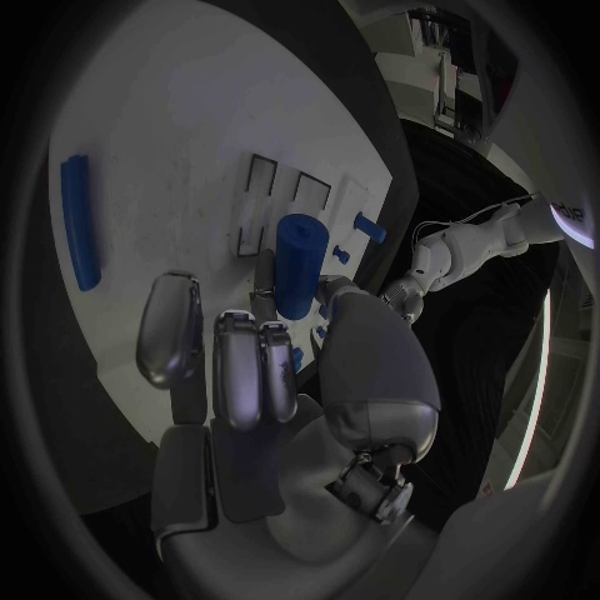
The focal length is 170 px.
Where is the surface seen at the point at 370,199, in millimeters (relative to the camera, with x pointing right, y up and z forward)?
(112, 119, 220)

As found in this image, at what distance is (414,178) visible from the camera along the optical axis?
1.159 ft

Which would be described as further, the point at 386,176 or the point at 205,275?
the point at 386,176

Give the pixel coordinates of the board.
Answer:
[163, 125]

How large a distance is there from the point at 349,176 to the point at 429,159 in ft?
4.018

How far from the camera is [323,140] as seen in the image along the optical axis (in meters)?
0.123

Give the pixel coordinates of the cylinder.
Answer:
(299, 265)

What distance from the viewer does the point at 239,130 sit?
8.0 cm

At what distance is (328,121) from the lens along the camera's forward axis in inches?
4.55

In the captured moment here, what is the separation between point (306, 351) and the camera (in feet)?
1.138

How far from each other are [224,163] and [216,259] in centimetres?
5.5

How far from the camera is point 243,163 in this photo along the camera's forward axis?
9.3cm

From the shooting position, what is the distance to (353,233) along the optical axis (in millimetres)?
226

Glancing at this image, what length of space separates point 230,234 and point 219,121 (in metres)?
0.061

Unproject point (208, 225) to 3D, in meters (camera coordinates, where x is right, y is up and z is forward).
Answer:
(-0.057, 0.039, 0.098)

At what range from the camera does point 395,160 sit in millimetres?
232

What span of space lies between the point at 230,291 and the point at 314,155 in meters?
0.120

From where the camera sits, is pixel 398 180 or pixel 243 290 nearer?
pixel 243 290

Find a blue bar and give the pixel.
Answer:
(79, 221)
